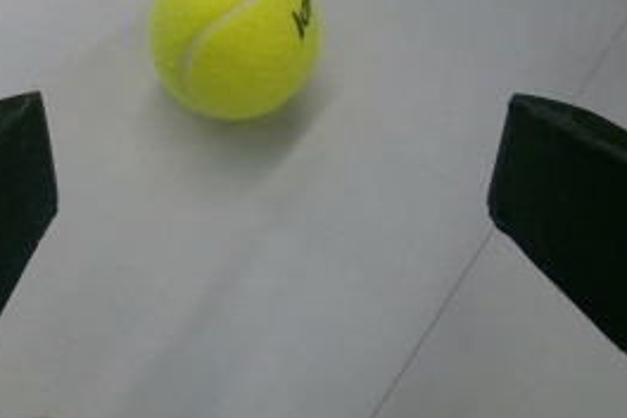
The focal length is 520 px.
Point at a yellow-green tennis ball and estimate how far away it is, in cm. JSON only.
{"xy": [233, 27], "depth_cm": 17.4}
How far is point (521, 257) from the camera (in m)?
0.203
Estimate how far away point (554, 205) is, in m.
0.082
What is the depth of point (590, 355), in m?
0.187
